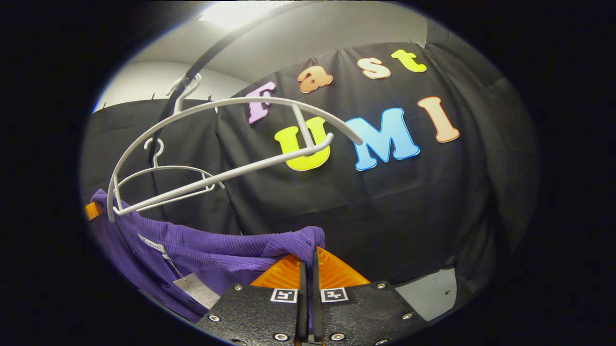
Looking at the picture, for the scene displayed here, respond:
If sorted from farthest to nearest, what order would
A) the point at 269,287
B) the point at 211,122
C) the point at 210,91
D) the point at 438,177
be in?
the point at 210,91
the point at 211,122
the point at 438,177
the point at 269,287

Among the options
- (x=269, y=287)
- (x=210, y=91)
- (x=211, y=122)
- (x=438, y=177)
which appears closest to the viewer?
(x=269, y=287)

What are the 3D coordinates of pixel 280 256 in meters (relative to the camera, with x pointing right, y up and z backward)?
(-0.027, -0.087, -0.128)

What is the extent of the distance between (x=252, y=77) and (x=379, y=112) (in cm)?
233.1

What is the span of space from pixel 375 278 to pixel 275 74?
172.3cm

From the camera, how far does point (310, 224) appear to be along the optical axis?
81.3cm

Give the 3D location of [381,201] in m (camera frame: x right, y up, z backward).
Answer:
(0.358, -0.139, -0.686)

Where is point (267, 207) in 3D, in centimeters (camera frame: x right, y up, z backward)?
(-25.3, -21.3, -89.9)

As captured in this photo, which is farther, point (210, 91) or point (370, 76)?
point (210, 91)

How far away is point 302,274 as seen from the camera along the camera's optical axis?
0.304ft

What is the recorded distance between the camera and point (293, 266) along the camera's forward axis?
0.105m

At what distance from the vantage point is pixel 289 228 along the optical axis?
854 mm

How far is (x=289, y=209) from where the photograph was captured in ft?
2.784

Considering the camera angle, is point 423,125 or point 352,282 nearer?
point 352,282

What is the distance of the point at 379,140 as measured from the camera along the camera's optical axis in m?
0.674

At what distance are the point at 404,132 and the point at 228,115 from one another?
4.043 feet

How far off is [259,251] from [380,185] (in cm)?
68.2

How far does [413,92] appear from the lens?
56.1 centimetres

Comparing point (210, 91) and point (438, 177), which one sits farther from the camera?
point (210, 91)

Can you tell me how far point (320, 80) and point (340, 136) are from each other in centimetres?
43.6

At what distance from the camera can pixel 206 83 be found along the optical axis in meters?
1.370

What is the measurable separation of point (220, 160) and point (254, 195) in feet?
1.409

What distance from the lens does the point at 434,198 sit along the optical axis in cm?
58.0
